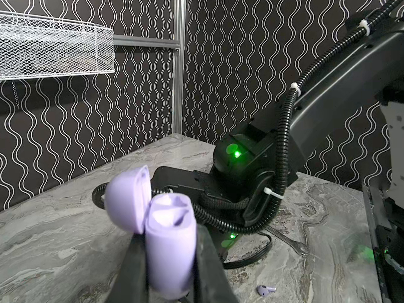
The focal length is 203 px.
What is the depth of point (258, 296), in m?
0.34
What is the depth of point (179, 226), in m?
0.08
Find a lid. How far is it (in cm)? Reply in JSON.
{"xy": [127, 202], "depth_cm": 7.9}
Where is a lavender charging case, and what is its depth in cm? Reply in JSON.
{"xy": [171, 255], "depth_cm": 7.2}
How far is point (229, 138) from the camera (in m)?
0.26
